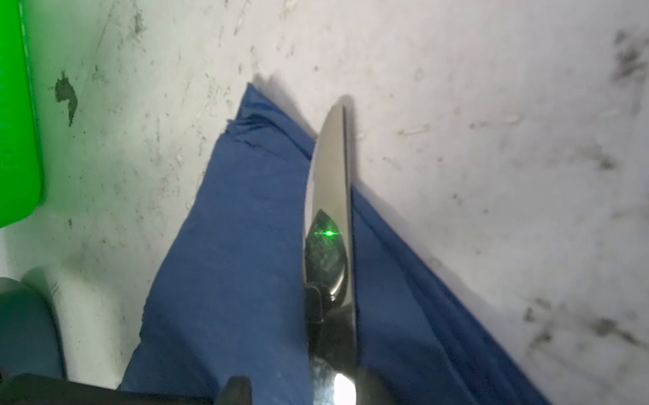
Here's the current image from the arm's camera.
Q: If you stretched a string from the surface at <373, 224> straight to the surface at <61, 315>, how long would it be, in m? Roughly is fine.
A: 0.27 metres
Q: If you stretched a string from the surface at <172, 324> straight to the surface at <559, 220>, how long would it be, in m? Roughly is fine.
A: 0.14 metres
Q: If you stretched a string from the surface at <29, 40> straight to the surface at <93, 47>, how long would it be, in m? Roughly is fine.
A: 0.09 metres
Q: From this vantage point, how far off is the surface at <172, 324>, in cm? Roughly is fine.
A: 15 centimetres
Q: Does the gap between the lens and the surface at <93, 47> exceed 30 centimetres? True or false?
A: False
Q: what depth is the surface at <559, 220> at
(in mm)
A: 70 millimetres
